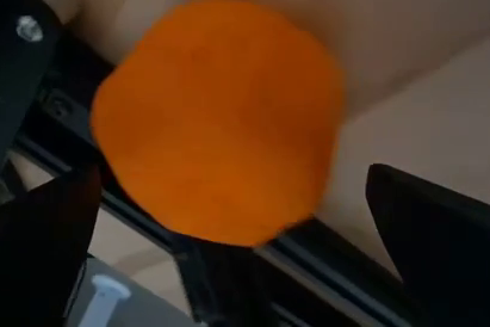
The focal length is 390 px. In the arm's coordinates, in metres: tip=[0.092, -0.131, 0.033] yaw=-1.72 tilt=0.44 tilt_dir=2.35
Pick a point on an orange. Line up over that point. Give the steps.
Orange: pixel (218, 118)
Where the gripper would land: (239, 183)
Offset right in the image ≈ -0.008 m
Offset up in the image ≈ 0.018 m
Image right, in the arm's axes = (cos(yaw), sin(yaw)) = (cos(-1.72), sin(-1.72)) = (-0.149, -0.989)
Image up, in the arm's axes = (-sin(yaw), cos(yaw)) = (0.989, -0.149)
Move = offset right · image right + offset up · image up = -0.008 · (-0.149, -0.989) + 0.018 · (0.989, -0.149) = (0.019, 0.005) m
Goal = tip + move = (0.092, -0.131) + (0.019, 0.005) = (0.111, -0.126) m
Distance to move = √(0.019² + 0.005²) = 0.01965 m
Lined up before moving (within 0.02 m)? 0.01965 < 0.02, so yes
